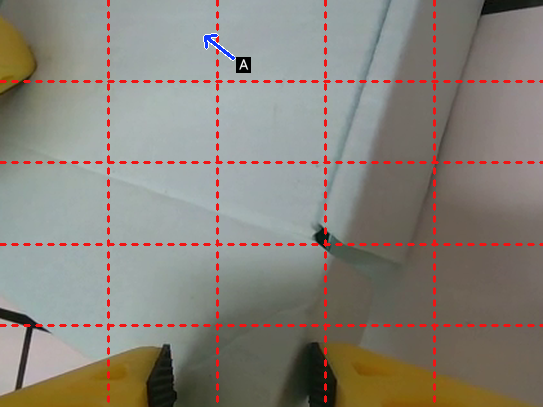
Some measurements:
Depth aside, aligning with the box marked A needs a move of one centimetre to the left and five centimetres up.
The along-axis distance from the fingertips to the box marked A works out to five centimetres.
